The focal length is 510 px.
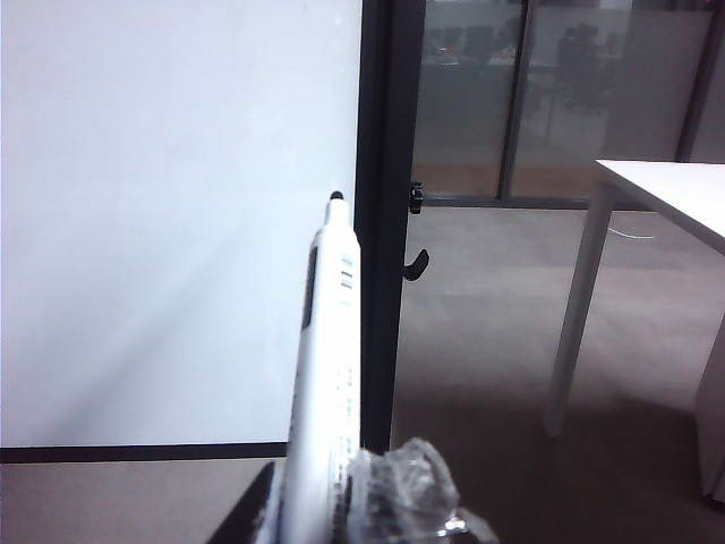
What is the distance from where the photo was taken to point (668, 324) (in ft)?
6.28

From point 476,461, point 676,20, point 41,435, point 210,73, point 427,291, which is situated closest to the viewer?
point 210,73

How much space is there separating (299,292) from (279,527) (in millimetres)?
317

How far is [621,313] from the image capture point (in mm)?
1987

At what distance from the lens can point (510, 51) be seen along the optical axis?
2.72 m

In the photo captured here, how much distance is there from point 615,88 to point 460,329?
182.2 centimetres

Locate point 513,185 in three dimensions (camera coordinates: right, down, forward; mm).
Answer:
(851, -500, 3031)

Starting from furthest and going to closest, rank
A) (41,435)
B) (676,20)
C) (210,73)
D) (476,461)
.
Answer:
1. (676,20)
2. (476,461)
3. (41,435)
4. (210,73)

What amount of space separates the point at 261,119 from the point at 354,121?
0.06 m

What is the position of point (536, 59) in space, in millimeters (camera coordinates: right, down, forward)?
(884, -1113, 2733)

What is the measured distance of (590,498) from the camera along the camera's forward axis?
1188 millimetres

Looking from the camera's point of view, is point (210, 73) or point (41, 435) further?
point (41, 435)

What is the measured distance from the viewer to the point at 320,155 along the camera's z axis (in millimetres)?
353

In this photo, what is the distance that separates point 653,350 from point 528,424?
651mm

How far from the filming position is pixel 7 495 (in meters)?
1.08

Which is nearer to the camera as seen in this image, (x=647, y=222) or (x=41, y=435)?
(x=41, y=435)

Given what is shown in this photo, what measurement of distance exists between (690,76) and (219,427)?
3.19 metres

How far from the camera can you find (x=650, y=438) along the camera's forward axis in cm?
136.6

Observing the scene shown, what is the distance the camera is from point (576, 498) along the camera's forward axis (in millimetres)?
1187

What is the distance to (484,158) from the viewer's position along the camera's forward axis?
2968 mm

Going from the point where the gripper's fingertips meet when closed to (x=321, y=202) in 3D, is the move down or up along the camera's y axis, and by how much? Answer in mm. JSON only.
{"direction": "up", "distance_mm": 86}

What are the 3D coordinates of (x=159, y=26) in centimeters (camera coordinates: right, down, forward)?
(-12.6, -14.6, 31.0)

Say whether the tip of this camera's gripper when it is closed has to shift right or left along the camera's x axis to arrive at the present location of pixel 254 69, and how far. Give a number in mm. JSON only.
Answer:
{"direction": "left", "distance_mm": 63}

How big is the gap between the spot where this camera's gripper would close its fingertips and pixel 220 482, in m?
1.20

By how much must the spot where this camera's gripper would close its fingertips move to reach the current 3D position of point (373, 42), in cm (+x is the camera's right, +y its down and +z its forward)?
(1.2, -17.9, 22.7)

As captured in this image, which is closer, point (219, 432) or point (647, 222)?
point (219, 432)

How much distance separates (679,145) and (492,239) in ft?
4.10
